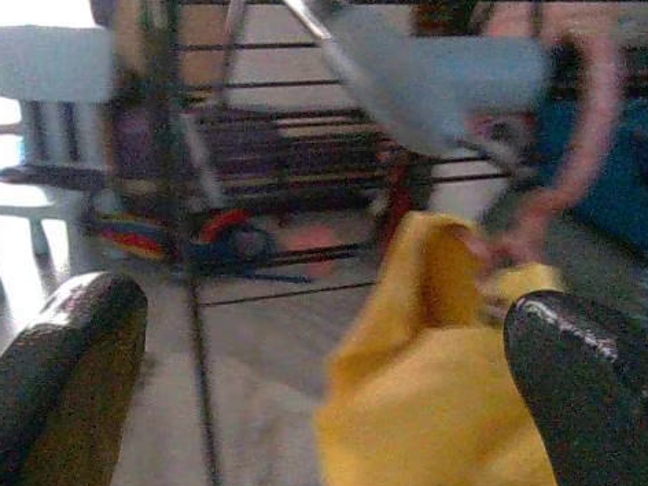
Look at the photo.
[request] Looking at this photo, what's the depth of point (335,15)?
[reply] Measured from the camera, point (335,15) is 7.1 inches away.
[request] Is point (489,98) more in the foreground than point (65,412)?
[reply] No
[request] camera to point (426,50) distance pls
[reply] From the lens, point (426,50) is about 6.1 inches away.
[request] Please report the distance between the lens and point (457,106).
[reply] The z-distance from the camera to point (457,106) is 5.7 inches.
[request] distance from camera to point (500,103)?
[reply] The camera sees point (500,103) at a depth of 6.3 inches.
[request] Checking: how far is point (402,98) from my camera right now?
[reply] The z-distance from the camera to point (402,98) is 5.7 inches.
[request] From point (457,106), how far is point (500,103)?
[reply] The actual distance between point (457,106) and point (500,103) is close to 0.8 inches.
[request] Let me check the distance from point (402,98) to point (489,98).
[reply] Taking depth into account, point (402,98) and point (489,98) are 1.1 inches apart.
